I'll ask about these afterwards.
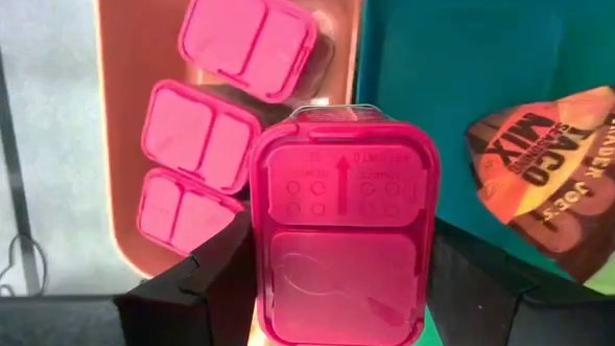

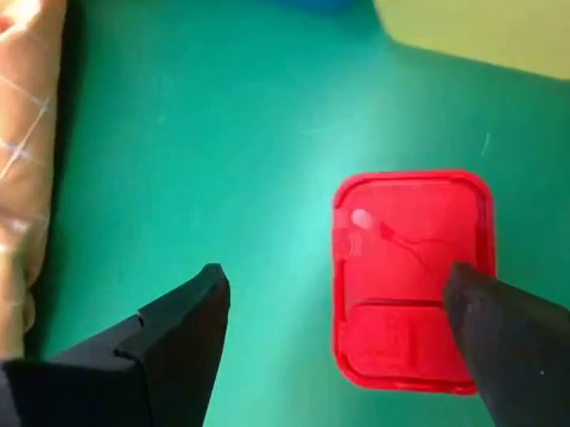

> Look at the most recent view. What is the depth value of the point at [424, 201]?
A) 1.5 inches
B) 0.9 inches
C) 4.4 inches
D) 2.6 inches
C
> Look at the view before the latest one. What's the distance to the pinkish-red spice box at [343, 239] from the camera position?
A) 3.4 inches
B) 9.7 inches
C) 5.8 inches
A
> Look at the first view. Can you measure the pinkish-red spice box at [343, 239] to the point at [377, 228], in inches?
0.4 inches
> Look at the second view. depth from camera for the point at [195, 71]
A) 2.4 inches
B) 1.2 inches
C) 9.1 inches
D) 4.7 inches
C
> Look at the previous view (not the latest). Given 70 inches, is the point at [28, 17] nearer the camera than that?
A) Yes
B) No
A
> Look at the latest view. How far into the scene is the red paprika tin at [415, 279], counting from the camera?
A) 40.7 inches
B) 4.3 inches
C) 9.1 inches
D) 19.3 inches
B
